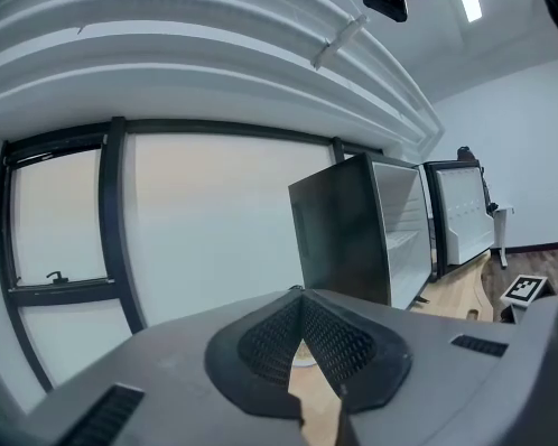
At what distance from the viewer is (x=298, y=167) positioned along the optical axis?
1.266 m

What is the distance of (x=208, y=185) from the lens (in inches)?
37.79

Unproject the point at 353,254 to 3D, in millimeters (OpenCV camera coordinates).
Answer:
(189, 85, 408)

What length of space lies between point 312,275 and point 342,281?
0.473 feet

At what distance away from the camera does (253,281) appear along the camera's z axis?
1044mm

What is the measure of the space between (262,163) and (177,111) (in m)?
0.621

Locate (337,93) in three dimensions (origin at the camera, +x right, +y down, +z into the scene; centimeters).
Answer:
(44.1, -100.8, 104.8)

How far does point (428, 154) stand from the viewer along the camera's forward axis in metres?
2.038

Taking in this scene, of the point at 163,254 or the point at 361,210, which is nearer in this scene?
the point at 361,210

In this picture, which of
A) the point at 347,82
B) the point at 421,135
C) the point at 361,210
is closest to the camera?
the point at 361,210

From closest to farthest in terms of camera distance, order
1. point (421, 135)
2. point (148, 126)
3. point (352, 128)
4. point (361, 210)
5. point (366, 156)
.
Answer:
1. point (366, 156)
2. point (361, 210)
3. point (148, 126)
4. point (352, 128)
5. point (421, 135)

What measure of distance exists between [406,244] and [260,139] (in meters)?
1.101

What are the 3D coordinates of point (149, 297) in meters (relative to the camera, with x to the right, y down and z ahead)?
(-0.696, 0.407, 0.778)

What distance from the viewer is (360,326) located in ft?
0.215

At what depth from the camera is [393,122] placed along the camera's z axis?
4.832ft

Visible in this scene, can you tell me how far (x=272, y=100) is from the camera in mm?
837

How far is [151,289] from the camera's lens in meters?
0.788

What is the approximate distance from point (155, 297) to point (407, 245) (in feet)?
4.117

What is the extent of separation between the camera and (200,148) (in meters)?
0.940

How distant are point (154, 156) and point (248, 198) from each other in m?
0.617

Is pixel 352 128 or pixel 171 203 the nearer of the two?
pixel 171 203

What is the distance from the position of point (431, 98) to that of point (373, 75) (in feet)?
7.416
